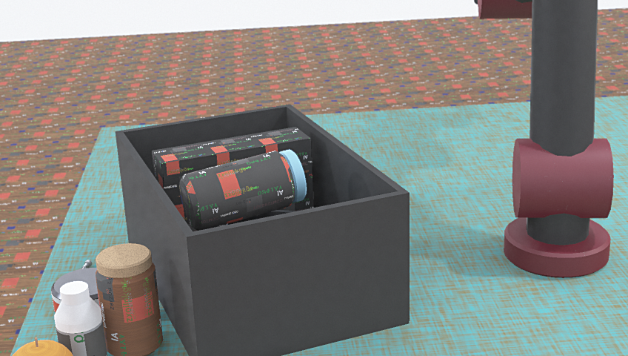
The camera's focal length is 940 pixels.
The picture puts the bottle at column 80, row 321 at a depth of 101 centimetres.
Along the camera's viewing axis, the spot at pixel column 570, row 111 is 119 centimetres out.
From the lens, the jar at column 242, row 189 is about 111 centimetres away.
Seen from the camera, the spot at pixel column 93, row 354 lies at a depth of 103 centimetres.
